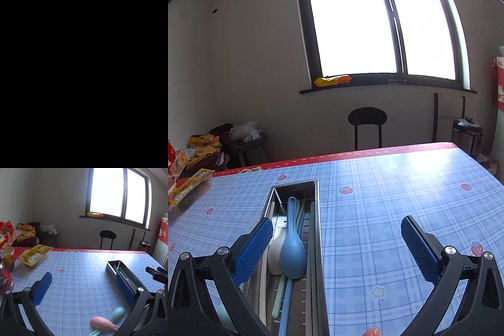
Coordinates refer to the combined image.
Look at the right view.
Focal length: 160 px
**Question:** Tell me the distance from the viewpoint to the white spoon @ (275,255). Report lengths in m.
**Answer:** Roughly 0.18 meters

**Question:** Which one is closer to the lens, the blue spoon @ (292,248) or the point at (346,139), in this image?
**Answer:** The blue spoon @ (292,248)

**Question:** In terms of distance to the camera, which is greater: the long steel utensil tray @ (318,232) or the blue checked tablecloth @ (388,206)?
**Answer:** The blue checked tablecloth

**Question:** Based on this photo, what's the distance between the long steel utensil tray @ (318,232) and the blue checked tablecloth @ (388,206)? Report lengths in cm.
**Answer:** Roughly 14 centimeters

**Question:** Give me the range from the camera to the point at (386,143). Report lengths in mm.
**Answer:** Roughly 1215 millimeters

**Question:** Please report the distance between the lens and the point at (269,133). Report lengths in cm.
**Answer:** Roughly 116 centimeters

